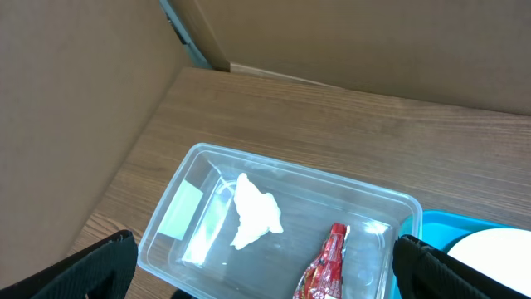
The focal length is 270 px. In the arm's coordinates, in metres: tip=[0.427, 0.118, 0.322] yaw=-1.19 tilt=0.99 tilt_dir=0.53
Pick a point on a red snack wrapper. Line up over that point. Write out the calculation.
Red snack wrapper: pixel (319, 286)
Spot straight below the gripper: (312, 287)
Offset right in the picture ≈ 0.009 m
Offset up in the picture ≈ 0.002 m
Picture right, in the arm's axes = (cos(yaw), sin(yaw)) = (cos(-1.19), sin(-1.19)) = (0.372, -0.928)
Picture up, in the arm's axes = (-sin(yaw), cos(yaw)) = (0.928, 0.372)
Move = offset right · picture right + offset up · picture up = 0.009 · (0.372, -0.928) + 0.002 · (0.928, 0.372) = (0.005, -0.008) m
New position = tip + move = (0.427, 0.118) + (0.005, -0.008) = (0.432, 0.110) m
Distance to move = √(0.005² + (-0.008)²) = 0.009 m
Lined up before moving (within 0.02 m)? 0.009 < 0.02, so yes
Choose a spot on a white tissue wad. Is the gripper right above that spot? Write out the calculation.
White tissue wad: pixel (257, 208)
Spot straight below the gripper: (312, 287)
Offset right in the picture ≈ -0.072 m
Offset up in the picture ≈ 0.103 m
Picture right, in the arm's axes = (cos(yaw), sin(yaw)) = (cos(-1.19), sin(-1.19)) = (0.372, -0.928)
Picture up, in the arm's axes = (-sin(yaw), cos(yaw)) = (0.928, 0.372)
Move = offset right · picture right + offset up · picture up = -0.072 · (0.372, -0.928) + 0.103 · (0.928, 0.372) = (0.069, 0.105) m
New position = tip + move = (0.427, 0.118) + (0.069, 0.105) = (0.496, 0.223) m
Distance to move = √(0.069² + 0.105²) = 0.126 m
Lined up (within 0.02 m)? 0.126 ≥ 0.02, so no
